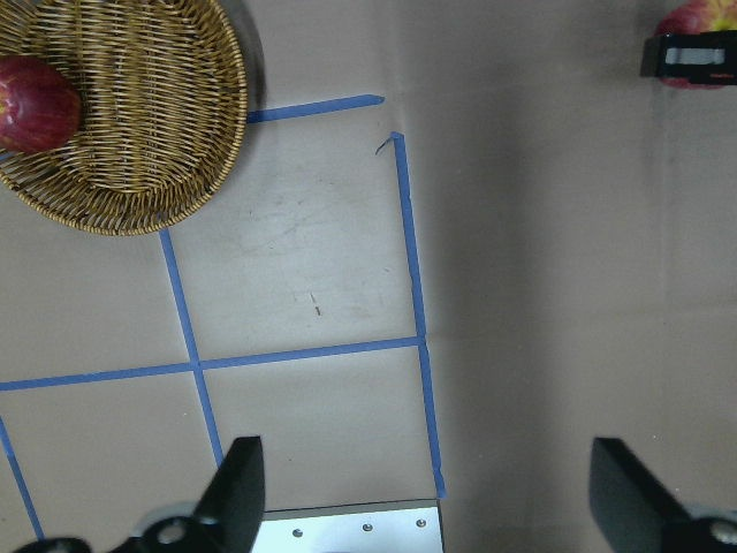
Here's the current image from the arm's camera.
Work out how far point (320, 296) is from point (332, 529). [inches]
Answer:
10.6
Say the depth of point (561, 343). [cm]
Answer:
53.2
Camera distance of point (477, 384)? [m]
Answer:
0.545
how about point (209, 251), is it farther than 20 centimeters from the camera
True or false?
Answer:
true
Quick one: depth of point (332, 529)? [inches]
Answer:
23.3
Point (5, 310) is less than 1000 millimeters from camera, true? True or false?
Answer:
true
